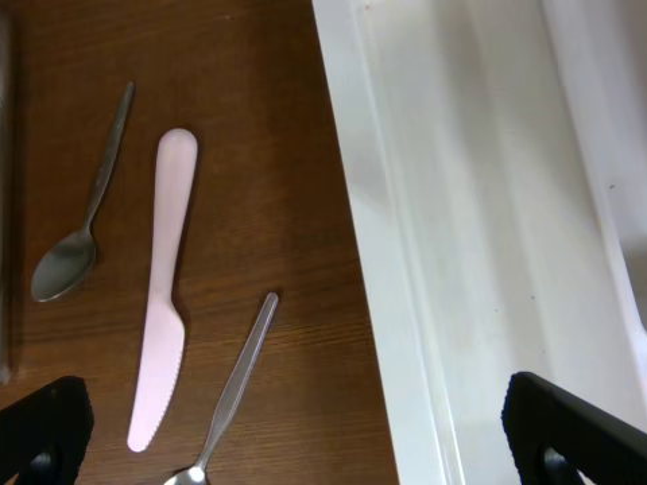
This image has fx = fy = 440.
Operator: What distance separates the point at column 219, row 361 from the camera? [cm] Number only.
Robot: 23.0
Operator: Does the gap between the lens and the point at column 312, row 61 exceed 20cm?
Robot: Yes
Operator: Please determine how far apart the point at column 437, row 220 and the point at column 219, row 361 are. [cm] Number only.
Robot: 13.5
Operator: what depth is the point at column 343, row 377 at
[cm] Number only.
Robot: 22.1
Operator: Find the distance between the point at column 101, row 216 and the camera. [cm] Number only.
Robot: 24.7
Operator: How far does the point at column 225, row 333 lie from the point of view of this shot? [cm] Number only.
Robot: 23.1
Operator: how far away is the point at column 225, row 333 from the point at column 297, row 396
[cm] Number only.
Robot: 5.0
